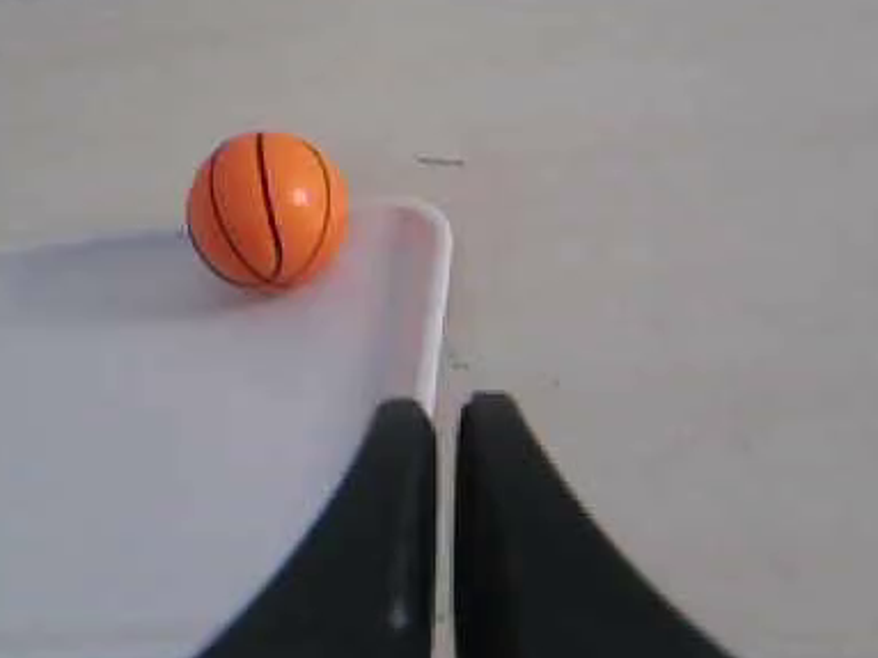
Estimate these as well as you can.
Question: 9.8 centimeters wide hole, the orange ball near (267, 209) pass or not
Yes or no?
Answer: yes

